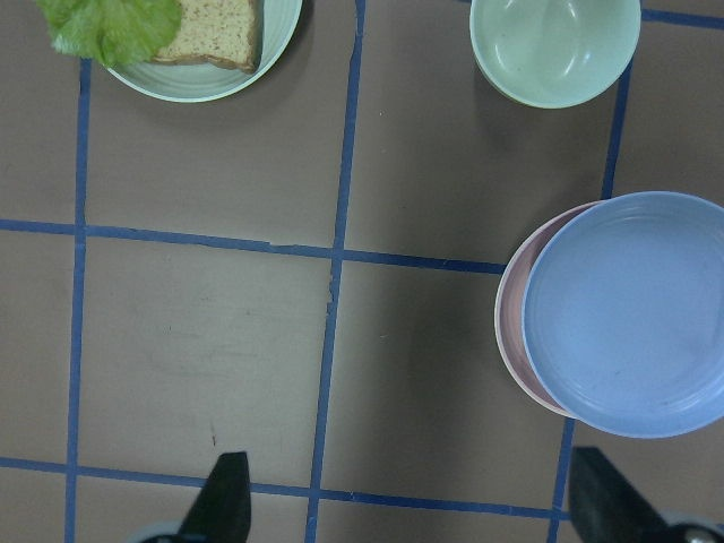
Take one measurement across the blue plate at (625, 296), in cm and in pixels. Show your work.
True span ≈ 20.9 cm
Edge pixels: (622, 196), (622, 434)
Span in the image = 434 − 196 = 238 px
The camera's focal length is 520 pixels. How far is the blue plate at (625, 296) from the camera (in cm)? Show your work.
Depth = focal length × true span / span in the image = 520 × 20.9 / 238 = 45.7 cm
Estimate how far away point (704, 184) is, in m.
0.486
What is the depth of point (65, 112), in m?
0.479
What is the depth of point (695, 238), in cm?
45.4
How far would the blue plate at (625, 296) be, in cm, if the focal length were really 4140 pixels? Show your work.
Depth = focal length × true span / span in the image = 4140 × 20.9 / 238 = 363.6 cm
